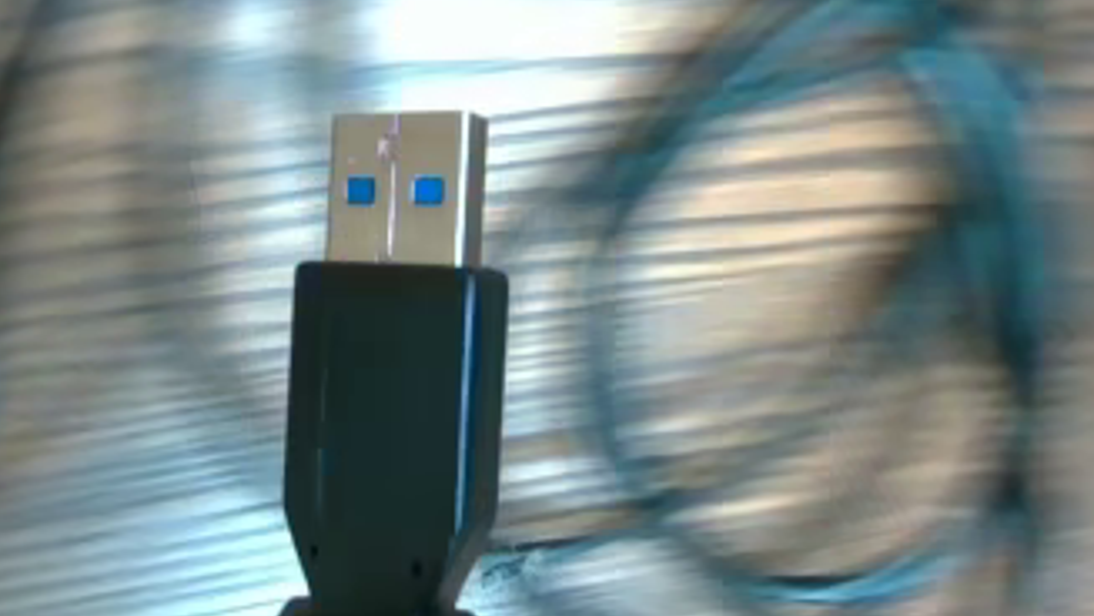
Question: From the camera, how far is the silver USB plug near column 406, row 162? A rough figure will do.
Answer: 10 cm

